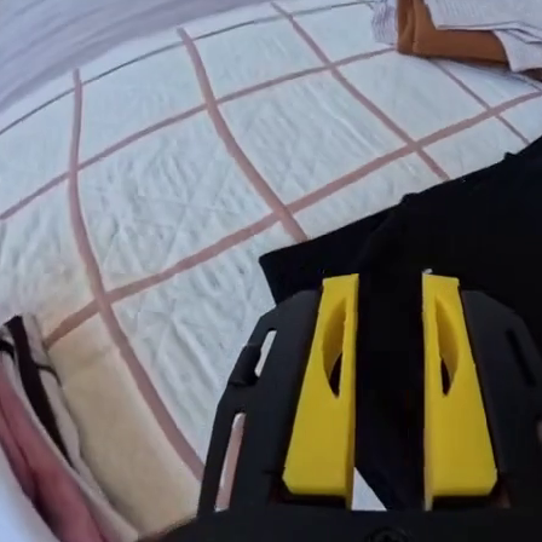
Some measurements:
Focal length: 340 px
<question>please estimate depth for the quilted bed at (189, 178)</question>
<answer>13.3 inches</answer>
